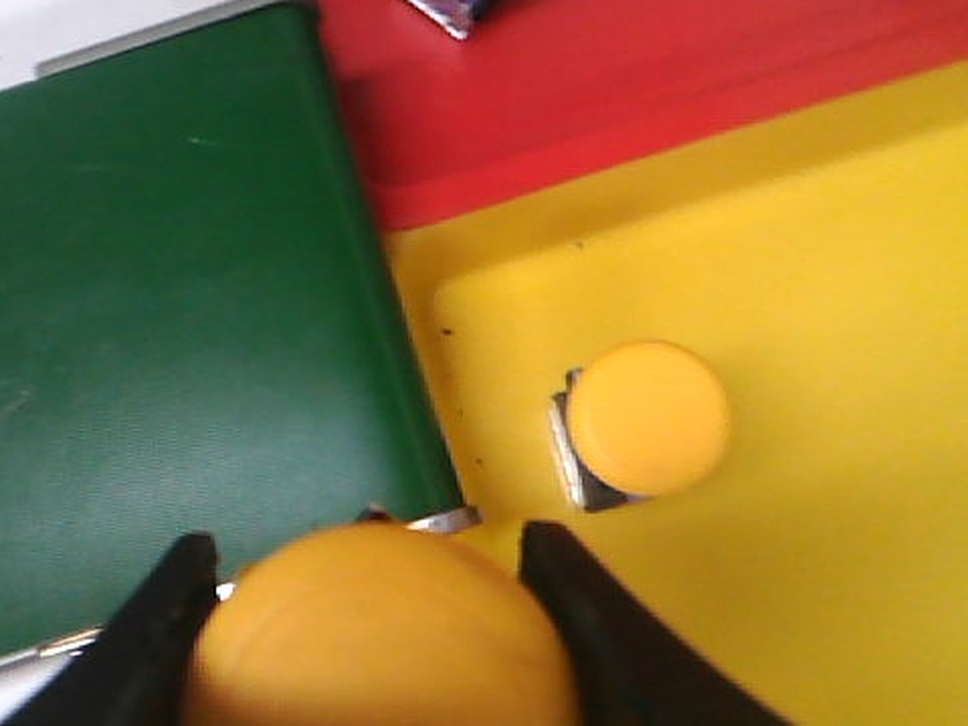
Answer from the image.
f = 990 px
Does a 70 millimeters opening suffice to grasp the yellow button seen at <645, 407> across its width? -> yes
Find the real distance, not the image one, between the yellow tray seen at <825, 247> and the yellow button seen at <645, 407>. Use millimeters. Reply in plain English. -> The distance of the yellow tray seen at <825, 247> from the yellow button seen at <645, 407> is about 125 millimeters.
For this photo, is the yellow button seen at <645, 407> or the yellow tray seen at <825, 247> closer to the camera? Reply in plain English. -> Between the yellow tray seen at <825, 247> and the yellow button seen at <645, 407>, the nearer to the camera turns out to be the yellow button.
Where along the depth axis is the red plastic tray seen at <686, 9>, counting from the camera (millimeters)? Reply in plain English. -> The range from the camera to the red plastic tray seen at <686, 9> is 342 millimeters.
